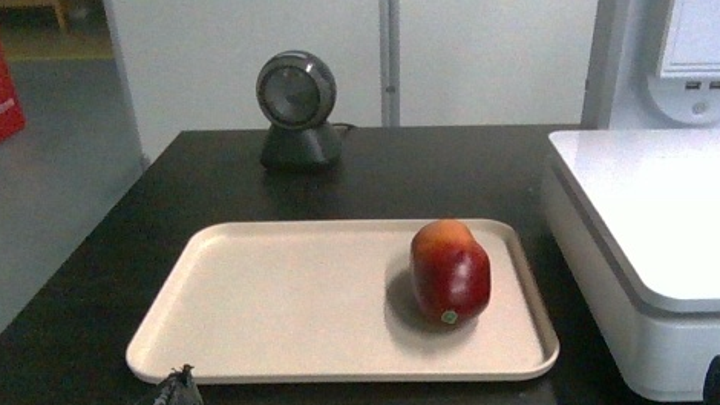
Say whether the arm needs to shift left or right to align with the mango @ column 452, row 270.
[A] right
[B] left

A

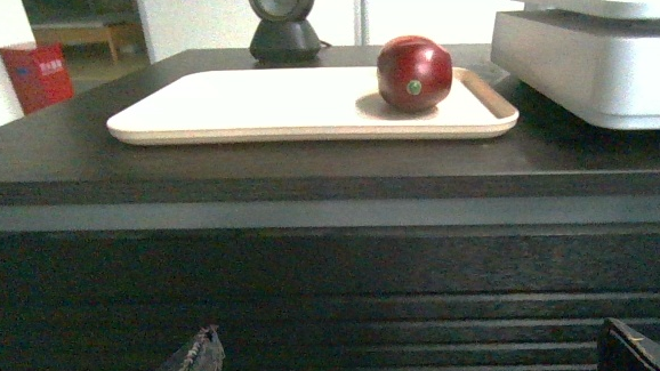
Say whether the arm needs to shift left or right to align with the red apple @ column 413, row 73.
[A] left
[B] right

B

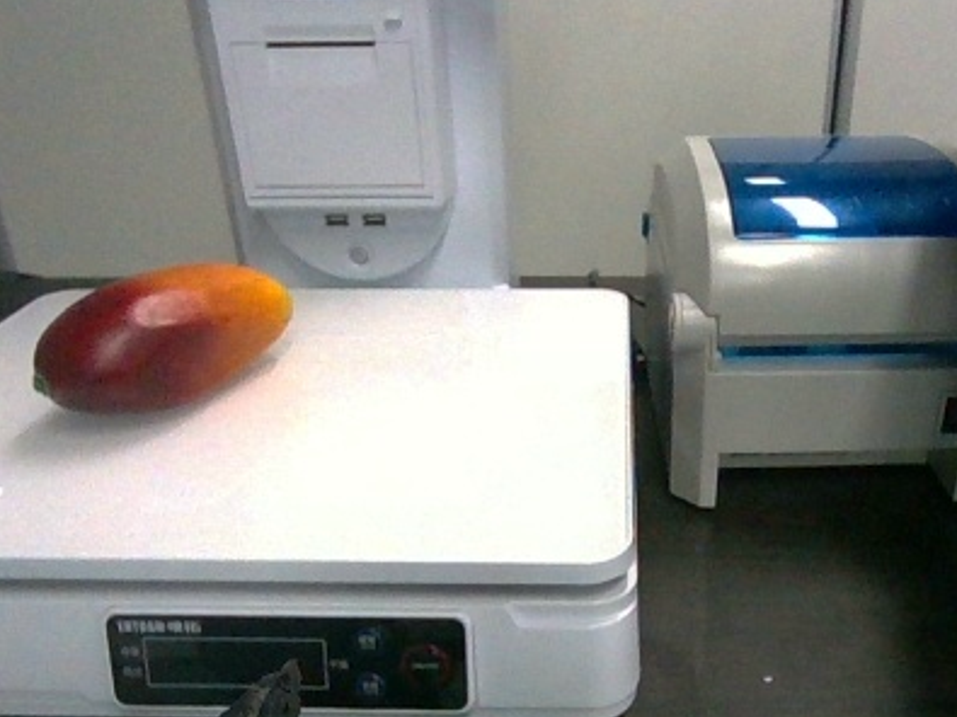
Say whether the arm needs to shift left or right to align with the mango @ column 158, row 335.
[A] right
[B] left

B

